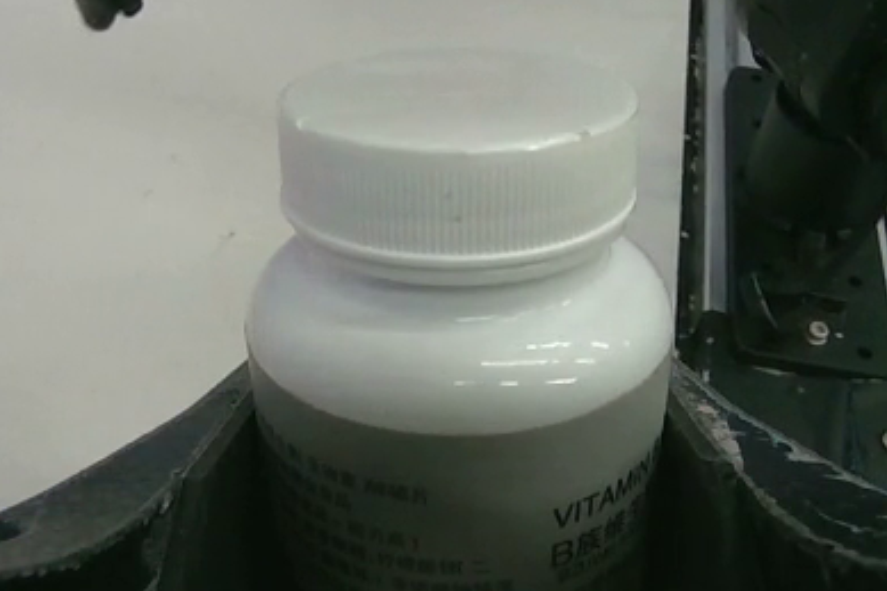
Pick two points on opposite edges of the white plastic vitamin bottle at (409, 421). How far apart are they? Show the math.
True size ≈ 4.3 cm
Edges: (261, 421), (662, 421)
Size in the image = 662 − 261 = 401 px
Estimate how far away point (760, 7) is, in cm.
35.3
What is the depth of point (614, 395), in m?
0.088
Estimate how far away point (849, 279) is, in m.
0.401
